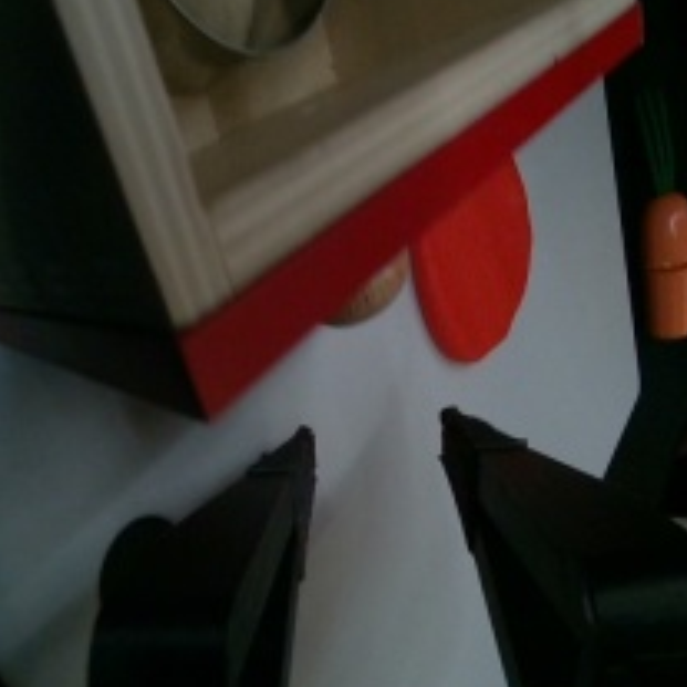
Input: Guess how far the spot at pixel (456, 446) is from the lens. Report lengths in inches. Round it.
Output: 5
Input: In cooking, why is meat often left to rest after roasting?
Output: Resting helps the meat keep more of its juices when it is cut.
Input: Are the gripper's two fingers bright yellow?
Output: No, they're black.
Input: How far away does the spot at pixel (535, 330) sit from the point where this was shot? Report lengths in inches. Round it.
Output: 11
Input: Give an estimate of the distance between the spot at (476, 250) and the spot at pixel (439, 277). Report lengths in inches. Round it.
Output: 1
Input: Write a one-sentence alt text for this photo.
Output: A dim view past two black gripper fingers shows a red-edged wooden box on a pale surface, with other objects nearby.
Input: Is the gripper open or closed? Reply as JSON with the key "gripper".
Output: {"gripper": "open"}
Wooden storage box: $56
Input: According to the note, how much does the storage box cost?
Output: $56
